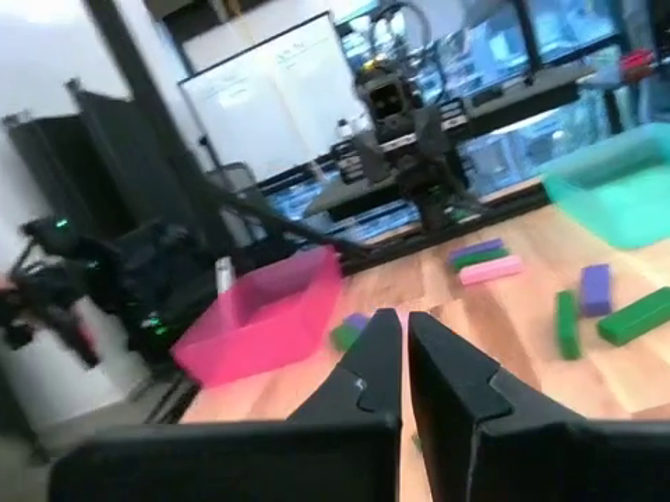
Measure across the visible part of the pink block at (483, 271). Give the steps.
Real size ≈ 7.8 cm
Edges: (459, 277), (522, 262)
Size in the image = √((522 - 459)² + (277 - 262)²) = 65 px
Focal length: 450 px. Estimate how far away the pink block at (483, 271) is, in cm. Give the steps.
Depth = focal length × real size / size in the image = 450 × 7.8 / 65 = 54.0 cm
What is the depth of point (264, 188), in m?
3.51
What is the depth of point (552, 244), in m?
0.59
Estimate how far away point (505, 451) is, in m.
0.05
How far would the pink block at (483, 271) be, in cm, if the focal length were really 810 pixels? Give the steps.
Depth = focal length × real size / size in the image = 810 × 7.8 / 65 = 97.2 cm
